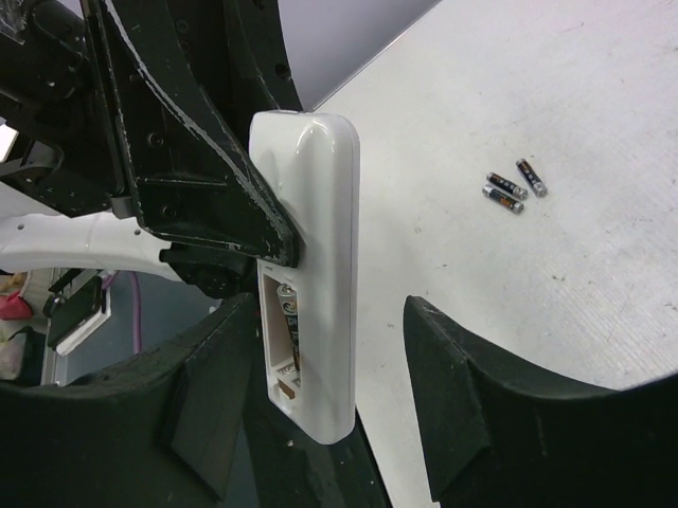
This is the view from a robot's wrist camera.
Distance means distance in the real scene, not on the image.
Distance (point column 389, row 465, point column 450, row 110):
377 millimeters
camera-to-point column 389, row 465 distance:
360 millimeters
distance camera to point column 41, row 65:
203 millimeters
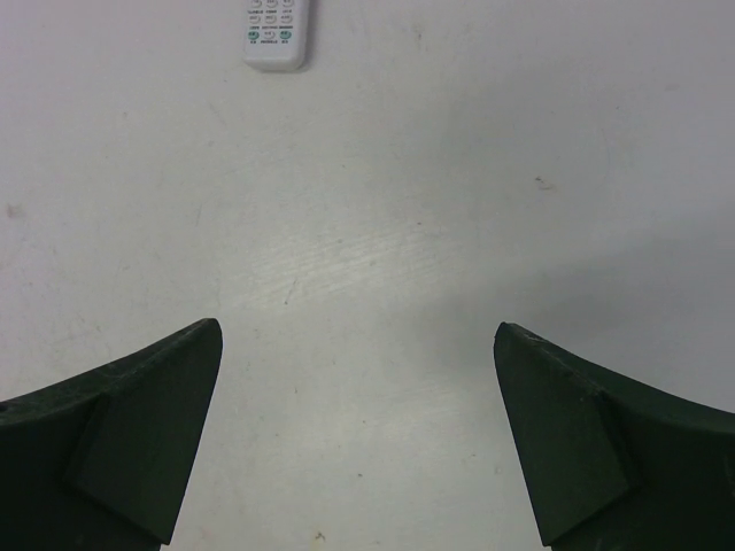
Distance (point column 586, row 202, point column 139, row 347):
367 millimeters
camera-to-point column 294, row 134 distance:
351 millimeters
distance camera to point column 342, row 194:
343 millimeters
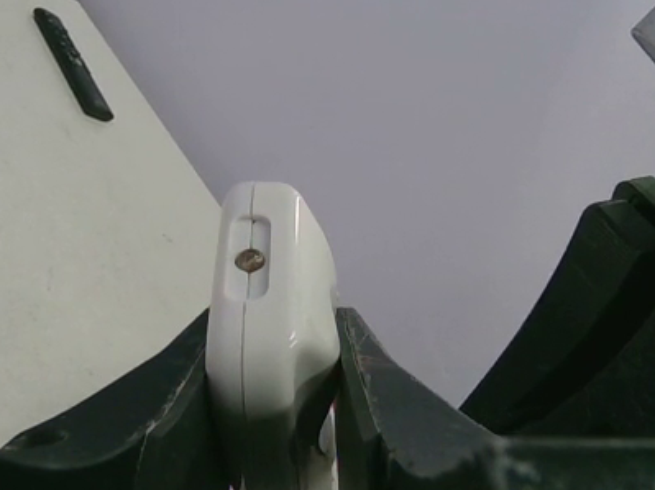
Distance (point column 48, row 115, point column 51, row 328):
265 millimeters
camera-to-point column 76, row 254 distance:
506 millimeters
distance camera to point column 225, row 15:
846 millimeters
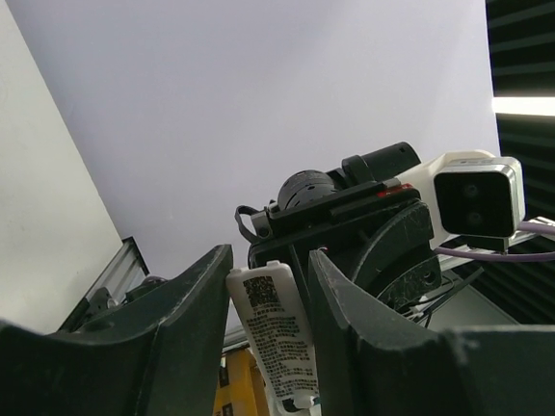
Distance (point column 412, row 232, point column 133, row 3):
709 millimeters
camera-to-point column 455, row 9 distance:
773 millimeters
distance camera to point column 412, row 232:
200 millimeters
